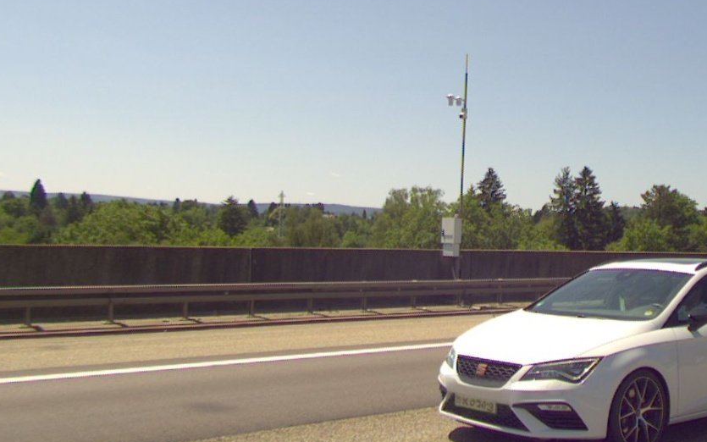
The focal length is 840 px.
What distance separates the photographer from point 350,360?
1122 cm

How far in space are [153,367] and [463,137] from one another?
11.3 meters

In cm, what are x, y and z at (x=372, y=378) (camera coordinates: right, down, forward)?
(22, 172, 953)

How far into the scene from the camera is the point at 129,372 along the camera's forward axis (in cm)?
1027

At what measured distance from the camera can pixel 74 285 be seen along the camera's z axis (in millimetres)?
14884

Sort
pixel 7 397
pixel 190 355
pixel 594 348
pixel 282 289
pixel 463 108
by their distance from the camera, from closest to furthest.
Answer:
pixel 594 348 → pixel 7 397 → pixel 190 355 → pixel 282 289 → pixel 463 108

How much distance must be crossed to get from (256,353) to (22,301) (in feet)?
15.4

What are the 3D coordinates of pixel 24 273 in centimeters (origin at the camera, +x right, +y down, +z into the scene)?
(-566, 89, 1560)

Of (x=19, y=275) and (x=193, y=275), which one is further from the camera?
(x=193, y=275)

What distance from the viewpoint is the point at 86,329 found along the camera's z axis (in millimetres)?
14557

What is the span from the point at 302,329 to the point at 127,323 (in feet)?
9.96

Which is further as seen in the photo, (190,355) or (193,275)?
(193,275)

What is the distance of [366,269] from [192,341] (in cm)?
648

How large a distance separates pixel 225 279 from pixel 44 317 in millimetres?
3450

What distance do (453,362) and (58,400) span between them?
13.0 ft

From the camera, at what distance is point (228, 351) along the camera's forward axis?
12184mm

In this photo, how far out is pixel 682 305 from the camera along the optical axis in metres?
7.26

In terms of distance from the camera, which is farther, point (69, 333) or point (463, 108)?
point (463, 108)

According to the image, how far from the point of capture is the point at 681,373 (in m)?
6.15

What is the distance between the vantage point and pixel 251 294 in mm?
16541

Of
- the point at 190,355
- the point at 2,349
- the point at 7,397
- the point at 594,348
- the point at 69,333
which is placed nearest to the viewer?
the point at 594,348

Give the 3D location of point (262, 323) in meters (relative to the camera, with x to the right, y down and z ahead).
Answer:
(-1.66, 1.85, 16.09)

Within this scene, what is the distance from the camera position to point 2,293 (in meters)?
14.3
